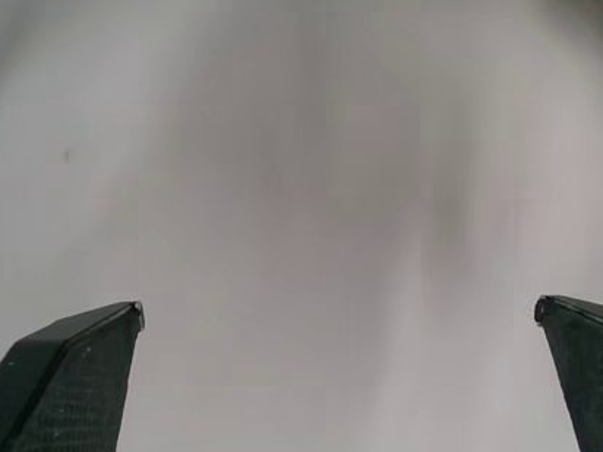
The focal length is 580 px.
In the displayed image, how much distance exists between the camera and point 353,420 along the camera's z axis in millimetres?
141

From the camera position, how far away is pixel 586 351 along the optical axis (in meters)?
0.085

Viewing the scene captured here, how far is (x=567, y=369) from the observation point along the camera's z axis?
92 millimetres

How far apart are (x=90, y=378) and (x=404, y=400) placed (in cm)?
8.8

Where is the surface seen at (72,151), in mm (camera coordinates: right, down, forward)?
(-61, -20, 156)

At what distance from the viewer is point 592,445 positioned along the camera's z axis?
8.2 centimetres

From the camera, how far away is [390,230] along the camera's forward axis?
0.159 metres

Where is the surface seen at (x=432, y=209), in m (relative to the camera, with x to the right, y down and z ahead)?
(0.036, -0.004, 0.161)

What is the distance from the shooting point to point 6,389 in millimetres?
66

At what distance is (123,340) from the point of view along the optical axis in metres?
0.092

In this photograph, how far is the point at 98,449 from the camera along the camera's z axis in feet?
0.262

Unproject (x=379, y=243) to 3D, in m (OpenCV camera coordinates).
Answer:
(0.021, 0.005, 0.157)

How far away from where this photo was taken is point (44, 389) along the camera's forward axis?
0.067m
